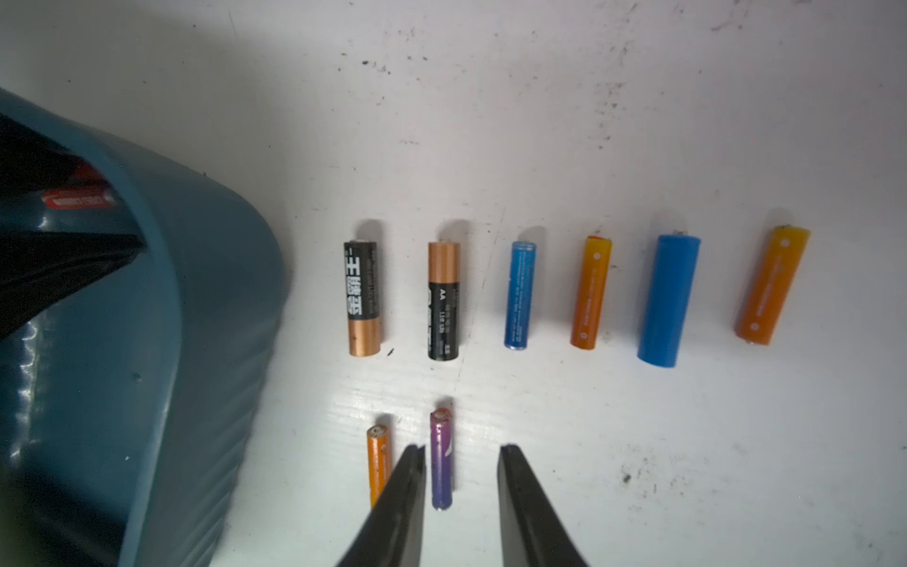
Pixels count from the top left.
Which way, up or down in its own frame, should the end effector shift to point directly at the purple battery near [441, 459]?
Down
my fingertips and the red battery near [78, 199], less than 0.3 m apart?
Yes
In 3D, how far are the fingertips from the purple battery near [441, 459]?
0.06 m
